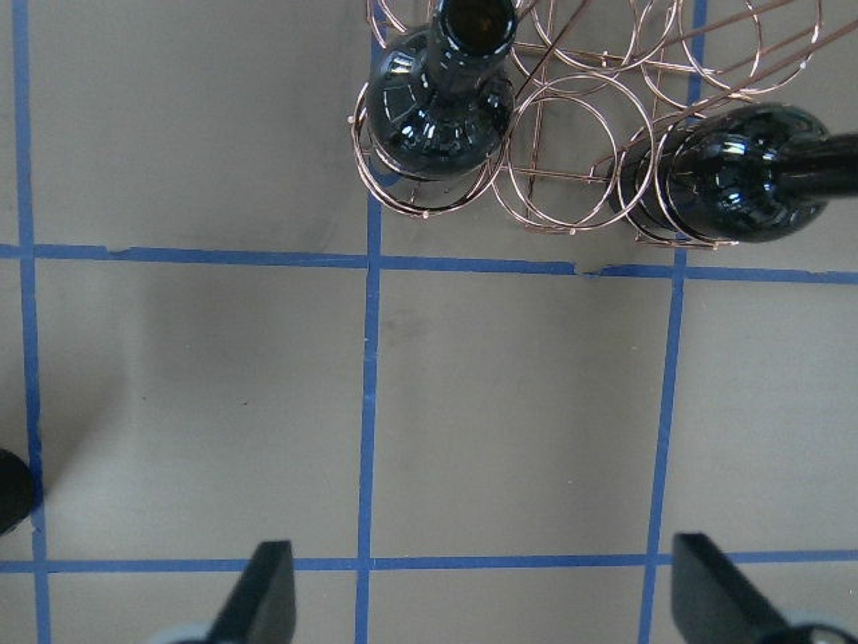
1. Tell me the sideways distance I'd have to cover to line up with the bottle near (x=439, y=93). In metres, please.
left by 0.009 metres
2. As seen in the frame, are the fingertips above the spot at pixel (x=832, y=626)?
yes
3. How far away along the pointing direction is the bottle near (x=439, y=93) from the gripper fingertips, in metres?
around 0.110 metres
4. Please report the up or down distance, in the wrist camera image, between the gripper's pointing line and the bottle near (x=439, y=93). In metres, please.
up by 0.140 metres
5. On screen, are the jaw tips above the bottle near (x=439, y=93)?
no
